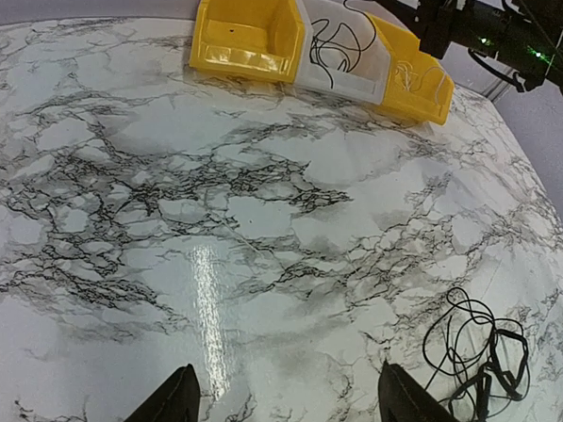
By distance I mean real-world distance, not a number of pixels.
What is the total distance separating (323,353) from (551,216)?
1.917 feet

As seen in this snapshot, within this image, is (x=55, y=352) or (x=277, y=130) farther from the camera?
(x=277, y=130)

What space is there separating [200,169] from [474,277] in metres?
0.322

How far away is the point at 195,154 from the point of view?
0.285 metres

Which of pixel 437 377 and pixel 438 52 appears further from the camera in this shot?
pixel 438 52

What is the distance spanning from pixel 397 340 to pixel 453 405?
9.3 centimetres

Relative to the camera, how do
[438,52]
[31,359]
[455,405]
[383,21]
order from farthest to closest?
[383,21] > [438,52] > [455,405] > [31,359]

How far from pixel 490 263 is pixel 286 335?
290 mm

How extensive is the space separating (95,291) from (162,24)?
0.378 m

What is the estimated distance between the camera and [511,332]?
0.904ft

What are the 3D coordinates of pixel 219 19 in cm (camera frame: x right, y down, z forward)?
(-9.5, -29.0, 41.7)

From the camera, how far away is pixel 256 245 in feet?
0.844

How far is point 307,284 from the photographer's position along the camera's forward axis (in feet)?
0.833

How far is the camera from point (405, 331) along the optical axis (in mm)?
258

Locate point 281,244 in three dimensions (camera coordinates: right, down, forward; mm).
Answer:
(0, 28, 265)

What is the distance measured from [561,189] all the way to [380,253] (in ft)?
1.945

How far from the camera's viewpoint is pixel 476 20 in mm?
239

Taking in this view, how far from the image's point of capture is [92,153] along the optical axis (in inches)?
9.88

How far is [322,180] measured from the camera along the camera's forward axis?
0.318 metres

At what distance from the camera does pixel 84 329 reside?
0.181 metres

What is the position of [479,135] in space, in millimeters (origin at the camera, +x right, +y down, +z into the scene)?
(376, -147, 514)

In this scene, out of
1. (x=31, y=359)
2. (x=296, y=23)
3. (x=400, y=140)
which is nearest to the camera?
(x=31, y=359)

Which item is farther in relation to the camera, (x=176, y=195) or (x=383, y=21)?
(x=383, y=21)
